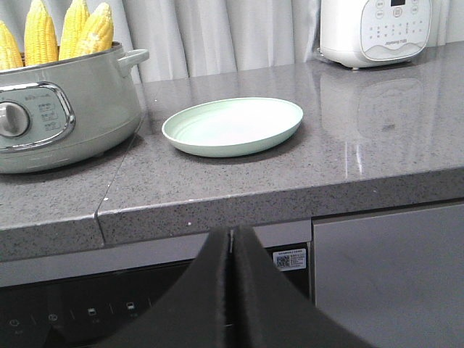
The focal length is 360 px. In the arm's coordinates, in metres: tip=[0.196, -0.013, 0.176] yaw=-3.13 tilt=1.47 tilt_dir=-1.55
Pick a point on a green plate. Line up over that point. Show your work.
Green plate: pixel (233, 127)
Spot straight below the gripper: below the picture
Error right in the picture ≈ -0.002 m
Error up in the picture ≈ 0.413 m
Picture right, in the arm's axes = (cos(yaw), sin(yaw)) = (cos(-3.13), sin(-3.13)) = (-1.000, -0.012)
Picture up, in the arm's axes = (-sin(yaw), cos(yaw)) = (0.012, -1.000)
Move = error right * picture right + error up * picture up = -0.002 * (-1.000, -0.012) + 0.413 * (0.012, -1.000) = (0.007, -0.413) m
Target = tip + move = (0.196, -0.013) + (0.007, -0.413) = (0.203, -0.426) m
Distance to move = sqrt(0.007^2 + (-0.413)^2) = 0.413 m
Already lined up (within 0.02 m)? 0.413 >= 0.02, so no
